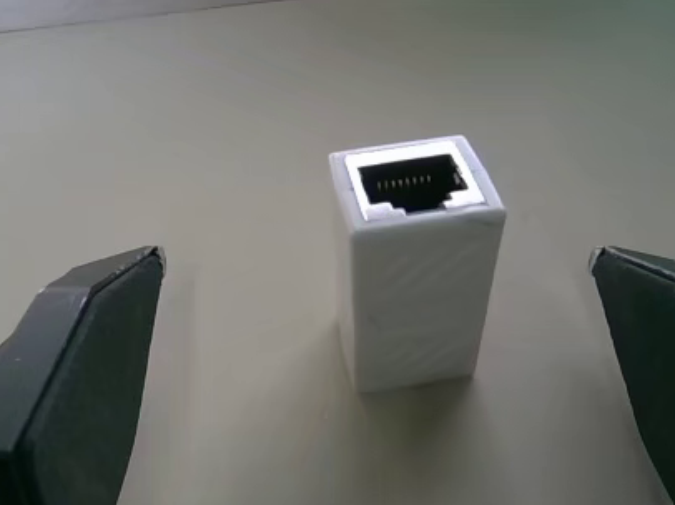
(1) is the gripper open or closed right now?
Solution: it's open
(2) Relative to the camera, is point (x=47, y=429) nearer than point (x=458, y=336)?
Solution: yes
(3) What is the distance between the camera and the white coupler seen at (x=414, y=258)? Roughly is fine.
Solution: about 0.09 meters
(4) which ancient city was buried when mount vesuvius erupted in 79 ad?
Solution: pompeii
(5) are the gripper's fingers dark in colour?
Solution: yes, both fingers are dark.
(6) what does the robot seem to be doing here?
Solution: it looks like it's lining up to grab the small white block with a socket in its top.
